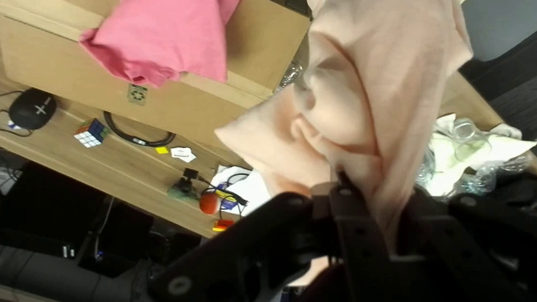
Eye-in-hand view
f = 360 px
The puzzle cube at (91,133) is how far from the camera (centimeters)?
About 107.4 cm
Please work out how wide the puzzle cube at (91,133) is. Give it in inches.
About 3.4 in
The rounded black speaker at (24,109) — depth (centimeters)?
About 97.2 cm
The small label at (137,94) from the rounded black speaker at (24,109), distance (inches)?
About 20.7 in
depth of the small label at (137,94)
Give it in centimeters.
About 67.7 cm
